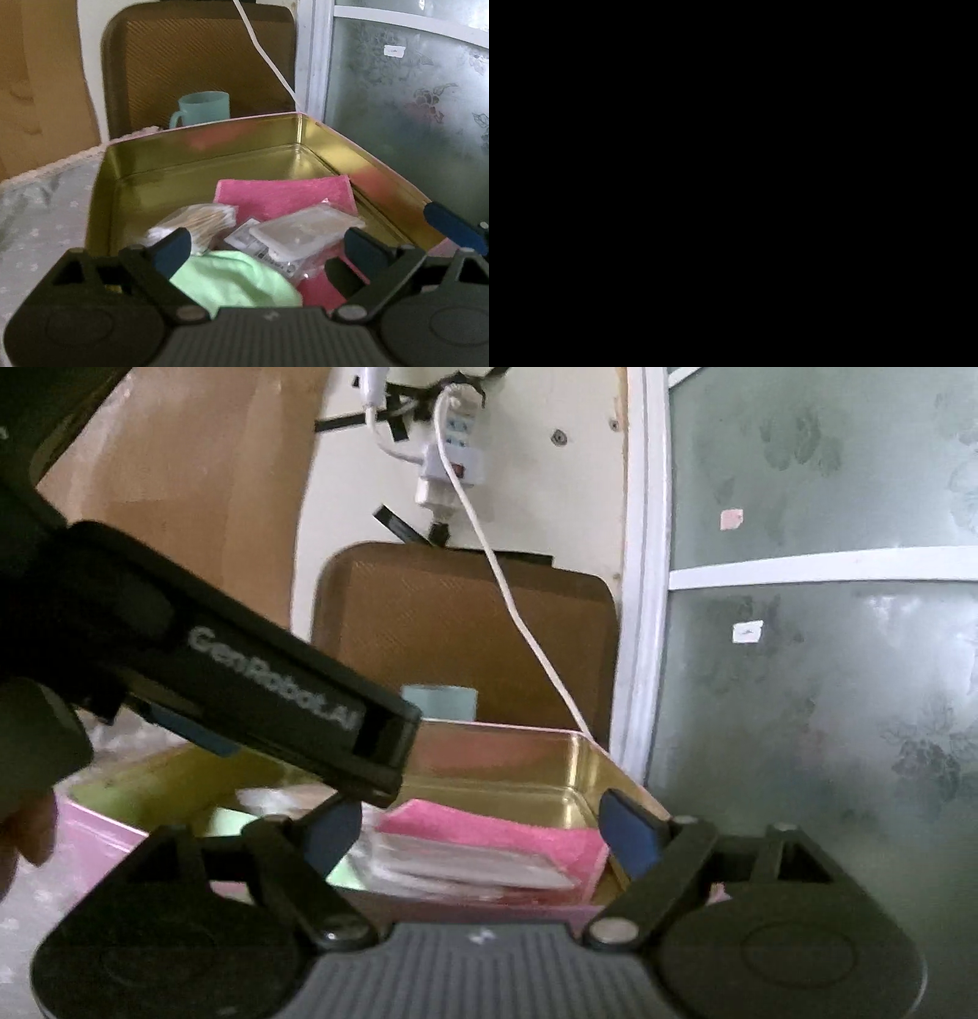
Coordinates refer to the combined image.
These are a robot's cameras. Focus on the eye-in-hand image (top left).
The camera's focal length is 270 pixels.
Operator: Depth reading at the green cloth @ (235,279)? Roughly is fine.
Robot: 20 cm
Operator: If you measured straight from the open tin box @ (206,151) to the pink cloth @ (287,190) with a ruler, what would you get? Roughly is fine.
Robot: 13 cm
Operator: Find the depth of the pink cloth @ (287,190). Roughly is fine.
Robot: 34 cm
